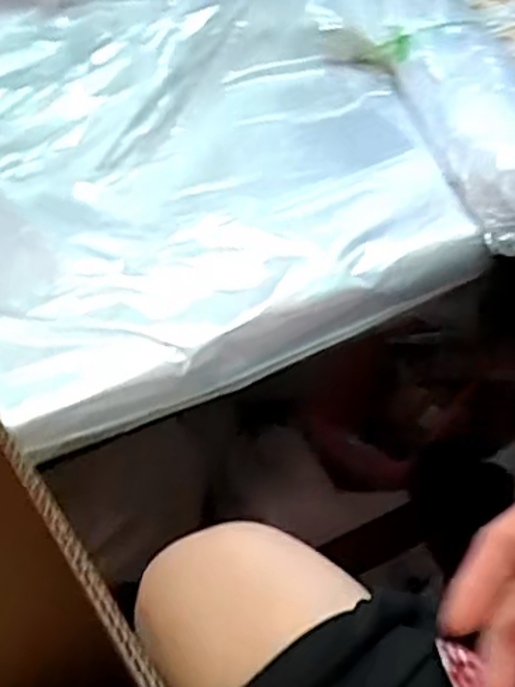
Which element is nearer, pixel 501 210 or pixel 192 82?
pixel 501 210

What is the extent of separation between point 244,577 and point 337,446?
708mm

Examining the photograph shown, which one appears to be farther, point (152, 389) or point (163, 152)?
point (163, 152)

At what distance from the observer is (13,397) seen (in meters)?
0.516

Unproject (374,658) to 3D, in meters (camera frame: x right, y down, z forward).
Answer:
(0.061, 0.163, 0.401)

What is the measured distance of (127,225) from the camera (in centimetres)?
59.3

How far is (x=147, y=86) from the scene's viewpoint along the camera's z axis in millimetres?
690

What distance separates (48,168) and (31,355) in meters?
0.185

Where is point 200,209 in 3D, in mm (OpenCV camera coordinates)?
(-44, -101, 602)

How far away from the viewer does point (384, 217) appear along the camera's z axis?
1.942ft

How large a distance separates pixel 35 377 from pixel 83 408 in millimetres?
41

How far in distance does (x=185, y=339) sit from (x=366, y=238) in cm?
15.4

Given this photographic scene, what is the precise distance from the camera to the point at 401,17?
75.3cm

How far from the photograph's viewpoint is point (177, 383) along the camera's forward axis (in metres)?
0.520

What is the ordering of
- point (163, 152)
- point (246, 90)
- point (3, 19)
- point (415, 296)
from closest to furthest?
point (415, 296) < point (163, 152) < point (246, 90) < point (3, 19)

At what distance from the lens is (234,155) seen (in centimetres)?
64.7

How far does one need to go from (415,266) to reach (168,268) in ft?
0.585

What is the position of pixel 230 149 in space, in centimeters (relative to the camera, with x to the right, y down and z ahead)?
(-2.3, -15.7, 65.3)

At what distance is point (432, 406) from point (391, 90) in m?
0.530

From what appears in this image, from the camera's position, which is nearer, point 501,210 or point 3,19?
point 501,210

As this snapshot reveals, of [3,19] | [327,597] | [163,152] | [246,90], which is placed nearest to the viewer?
[327,597]

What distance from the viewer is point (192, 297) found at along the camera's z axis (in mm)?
542

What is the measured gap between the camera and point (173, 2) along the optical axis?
0.733m
